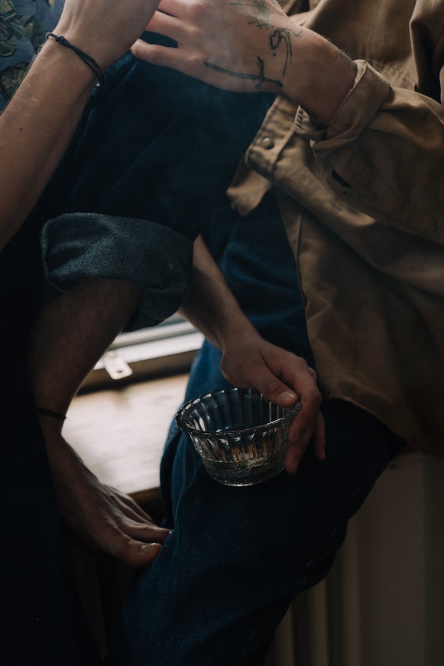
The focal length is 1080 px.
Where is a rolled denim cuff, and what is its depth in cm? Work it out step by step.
Pixel: (119, 259)
Edges: (41, 237), (190, 280)
Size in the image = √((190 - 41)² + (280 - 237)²) = 155 px
Actual size ≈ 15.0 cm
Depth = focal length · actual size / size in the image = 1080 · 15.0 / 155 = 104.5 cm
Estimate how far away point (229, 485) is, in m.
1.10
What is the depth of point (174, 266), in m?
1.05
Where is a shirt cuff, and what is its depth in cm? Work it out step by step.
Pixel: (347, 111)
Edges: (312, 142), (385, 78)
Size in the image = √((385 - 312)² + (142 - 78)²) = 97 px
Actual size ≈ 9.6 cm
Depth = focal length · actual size / size in the image = 1080 · 9.6 / 97 = 106.9 cm
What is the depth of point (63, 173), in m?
1.10
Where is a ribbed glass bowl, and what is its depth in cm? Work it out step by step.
Pixel: (238, 434)
Edges: (178, 411), (286, 451)
Size in the image = √((286 - 178)² + (451 - 411)²) = 115 px
Actual size ≈ 11.7 cm
Depth = focal length · actual size / size in the image = 1080 · 11.7 / 115 = 109.9 cm
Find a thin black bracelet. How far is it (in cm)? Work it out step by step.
Pixel: (80, 56)
Edges: (47, 32), (103, 79)
Size in the image = √((103 - 47)² + (79 - 32)²) = 73 px
Actual size ≈ 7.0 cm
Depth = focal length · actual size / size in the image = 1080 · 7.0 / 73 = 103.6 cm
